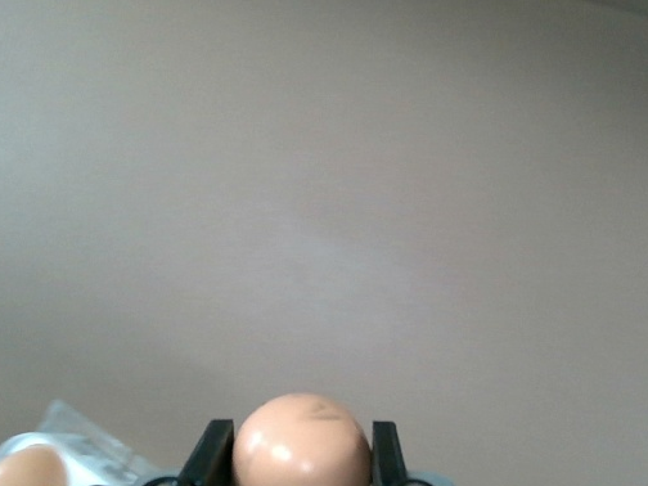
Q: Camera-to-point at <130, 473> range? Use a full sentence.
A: From where the picture was taken, the point at <130, 473> is about 30.6 cm away.
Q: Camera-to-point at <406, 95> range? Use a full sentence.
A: From where the picture was taken, the point at <406, 95> is about 36.3 cm away.
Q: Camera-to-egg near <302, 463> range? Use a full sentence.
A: From where the picture was taken, the egg near <302, 463> is about 13.2 cm away.
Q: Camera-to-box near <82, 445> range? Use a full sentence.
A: From where the picture was taken, the box near <82, 445> is about 31.2 cm away.
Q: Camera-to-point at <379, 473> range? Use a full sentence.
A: From where the picture was taken, the point at <379, 473> is about 12.3 cm away.
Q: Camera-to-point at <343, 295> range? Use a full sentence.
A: From where the picture was taken, the point at <343, 295> is about 32.3 cm away.
